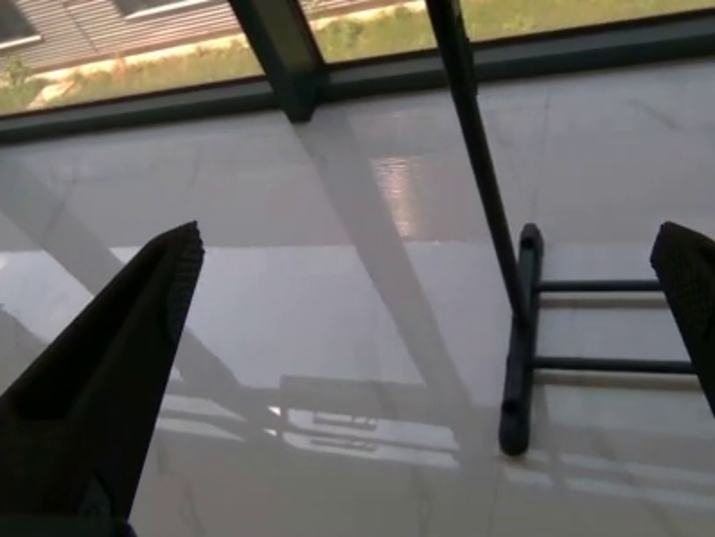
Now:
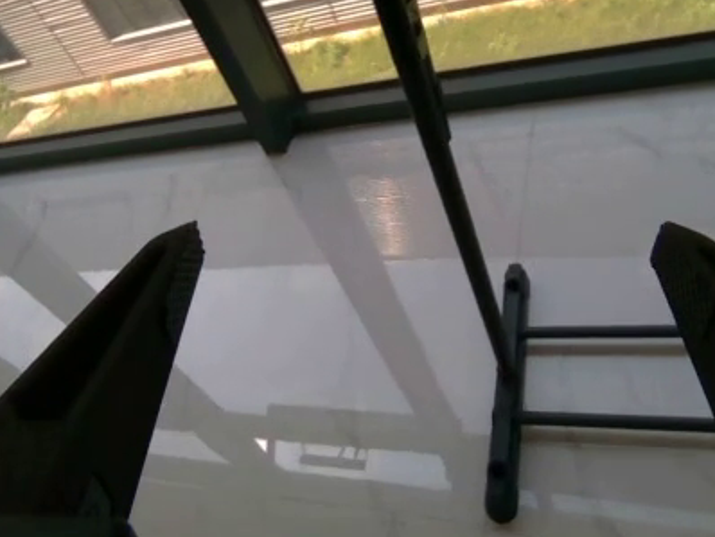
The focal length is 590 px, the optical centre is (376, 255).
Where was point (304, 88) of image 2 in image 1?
[328, 60]
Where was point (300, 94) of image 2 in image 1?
[324, 65]
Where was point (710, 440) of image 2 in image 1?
out of view
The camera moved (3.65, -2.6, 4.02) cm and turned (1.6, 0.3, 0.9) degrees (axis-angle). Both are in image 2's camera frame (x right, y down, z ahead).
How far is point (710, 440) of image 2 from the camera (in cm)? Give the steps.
In image 1: out of view, so can't triangulate
Depth by eye ≈ 72.5 cm
